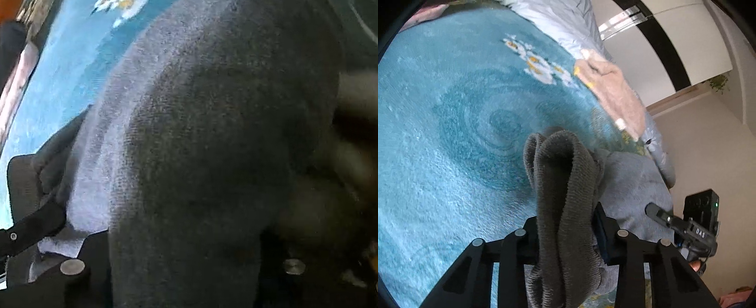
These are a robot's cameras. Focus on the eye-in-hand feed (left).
Question: In terms of distance to the camera, which is greater: point (7, 89) or point (348, 226)?
Answer: Point (7, 89)

Question: Please tell me the depth of point (308, 67) as seen from the camera. Report lengths in centimetres.
Answer: About 10.0 centimetres

Question: What's the camera's distance to point (71, 295)? Report lengths in centimetres.
Answer: About 7.3 centimetres

Question: Relative to the camera, is point (270, 249) nearer than point (71, 69)?
Answer: Yes

Question: Check: point (65, 107) nearer than 55 centimetres to camera?
Answer: Yes

Question: Distance from point (308, 67) to point (71, 69)? Report lengths in centimetres.
Answer: About 39.2 centimetres

